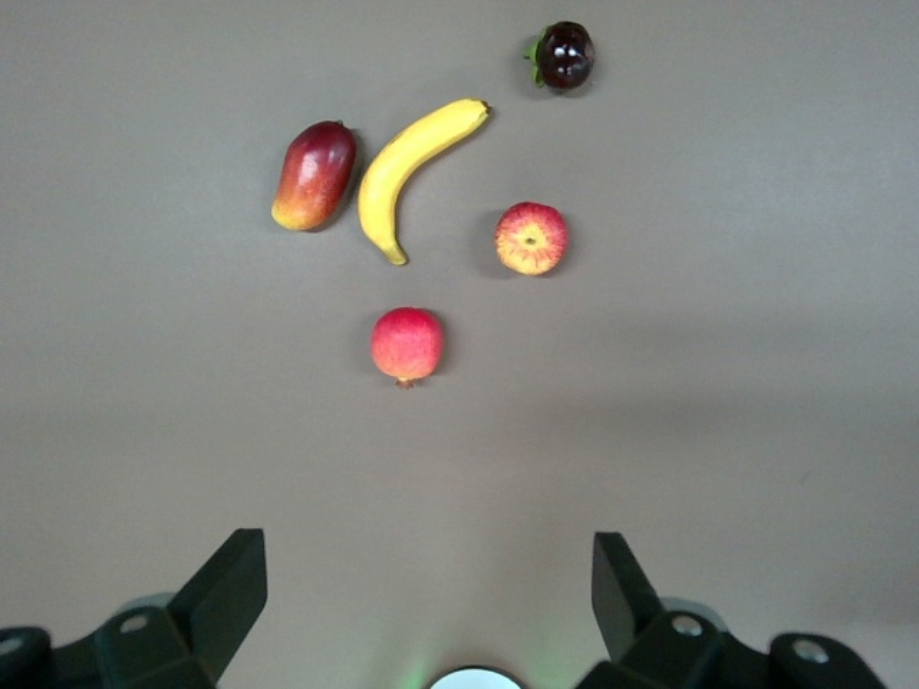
Q: Tell me the width of the small red apple in the real world.
A: 7.1 centimeters.
Q: Depth reading at the small red apple?
A: 55.2 centimeters.
Q: Checking: how far is the yellow banana from my camera right now?
A: 57.4 centimeters.
